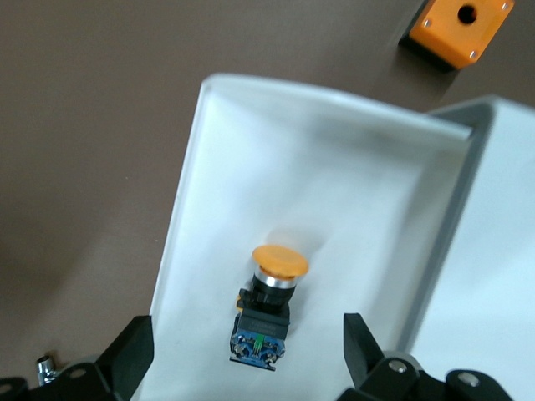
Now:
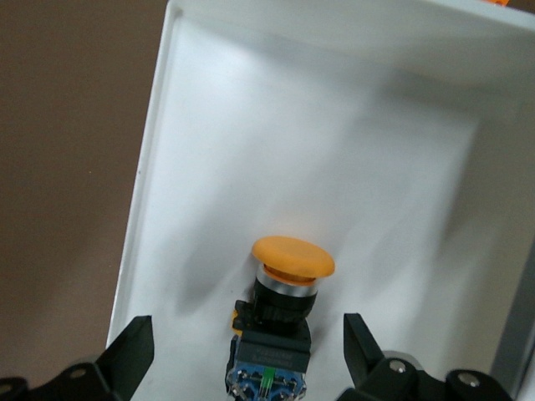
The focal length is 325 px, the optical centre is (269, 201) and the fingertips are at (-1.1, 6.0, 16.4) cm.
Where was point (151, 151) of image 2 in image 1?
[186, 182]
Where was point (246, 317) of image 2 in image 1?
[246, 300]
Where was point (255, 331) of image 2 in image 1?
[252, 309]
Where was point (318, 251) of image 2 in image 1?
[297, 257]
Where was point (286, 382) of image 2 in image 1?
[271, 345]
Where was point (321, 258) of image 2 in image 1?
[299, 262]
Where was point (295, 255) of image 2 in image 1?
[282, 259]
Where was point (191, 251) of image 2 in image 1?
[210, 252]
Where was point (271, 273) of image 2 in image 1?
[264, 271]
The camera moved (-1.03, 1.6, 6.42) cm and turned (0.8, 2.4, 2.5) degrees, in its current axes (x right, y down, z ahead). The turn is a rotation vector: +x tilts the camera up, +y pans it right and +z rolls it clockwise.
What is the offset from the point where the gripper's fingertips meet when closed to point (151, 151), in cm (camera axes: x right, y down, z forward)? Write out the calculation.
Match in image 1: (186, 182)
Lens distortion: small
With the camera's turn undone = (186, 182) rotated by (-0.8, -2.4, -2.5) degrees = (171, 190)
Shift in y = 190 - 151 = 39 px
Pixels from centre = 190 - 201 = -11 px
Depth = (focal length · move down - pixels from centre · move ahead) / shift = (325 · 1.6 - (-11) · 6.42) / 39 = (520 - (-70.62)) / 39 = 590.62 / 39 = 15.1 cm
Right of the camera = (x - centre x) · depth / focal length = (151 - 269) · 15.1 / 325 = -5.5 cm
Down from the camera = (y - centre y) · depth / focal length = (151 - 201) · 15.1 / 325 = -2.3 cm
Offset = (right, down, depth) - fingertips = (-5.5, -2.3, 15.1) - (-1.1, 6.0, 16.4) = (-4.4, -8.3, -1.3) cm
Between the fingers? no
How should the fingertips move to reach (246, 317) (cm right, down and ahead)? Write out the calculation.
Match in image 1: (246, 300)
Lens distortion: small
With the camera's turn undone = (246, 300) rotated by (-0.8, -2.4, -2.5) degrees = (237, 307)
Shift in y = 307 - 317 = -10 px
Pixels from centre = 307 - 201 = 106 px
Depth = (focal length · move down - pixels from centre · move ahead) / shift = (325 · 1.6 - 106 · 6.42) / (-10) = (520 - 680.52) / (-10) = -160.52 / (-10) = 16.1 cm
Right of the camera = (x - centre x) · depth / focal length = (246 - 269) · 16.1 / 325 = -1.1 cm
Down from the camera = (y - centre y) · depth / focal length = (317 - 201) · 16.1 / 325 = 5.7 cm
Offset = (right, down, depth) - fingertips = (-1.1, 5.7, 16.1) - (-1.1, 6.0, 16.4) = (0.0, -0.3, -0.3) cm
Between the fingers? yes
